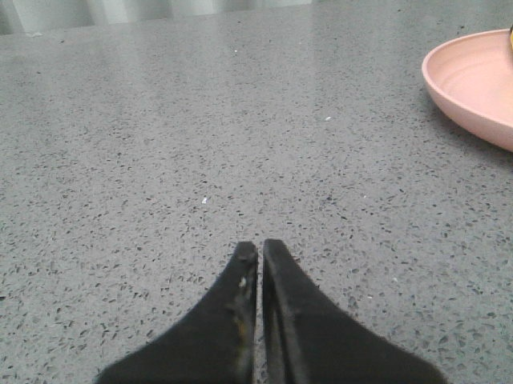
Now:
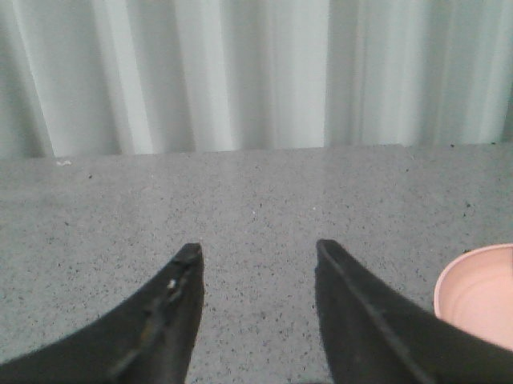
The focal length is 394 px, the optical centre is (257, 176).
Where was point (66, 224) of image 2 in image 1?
[37, 73]
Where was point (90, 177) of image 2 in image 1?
[60, 41]
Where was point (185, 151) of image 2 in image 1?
[162, 18]
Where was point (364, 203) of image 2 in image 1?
[352, 36]
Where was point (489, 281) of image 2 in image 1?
[480, 66]
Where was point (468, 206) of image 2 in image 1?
[462, 27]
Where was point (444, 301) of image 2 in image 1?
[431, 76]
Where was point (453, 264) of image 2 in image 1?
[442, 47]
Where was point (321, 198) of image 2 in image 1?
[307, 36]
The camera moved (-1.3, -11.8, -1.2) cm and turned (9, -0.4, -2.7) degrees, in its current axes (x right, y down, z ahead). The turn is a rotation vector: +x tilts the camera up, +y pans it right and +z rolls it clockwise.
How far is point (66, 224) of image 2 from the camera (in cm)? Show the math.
Match in image 1: (37, 73)
Lens distortion: small
Without the rotation = (37, 73) rotated by (-9, 0.4, 2.7) degrees = (51, 128)
Parallax in y = 128 − 224 = -96 px
Pixels from centre = 128 − 176 = -48 px
Depth = (focal length × move down − pixels from centre × move ahead) / parallax = (394 × (-11.8) − (-48) × (-1.2)) / (-96) = (-4649.2 − 57.6) / (-96) = -4706.8 / (-96) = 49.0 cm
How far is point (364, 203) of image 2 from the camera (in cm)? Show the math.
Match in image 1: (352, 36)
Lens distortion: small
Without the rotation = (352, 36) rotated by (-9, 0.4, 2.7) degrees = (356, 107)
Parallax in y = 107 − 203 = -96 px
Pixels from centre = 107 − 176 = -69 px
Depth = (focal length × move down − pixels from centre × move ahead) / parallax = (394 × (-11.8) − (-69) × (-1.2)) / (-96) = (-4649.2 − 82.8) / (-96) = -4732 / (-96) = 49.3 cm
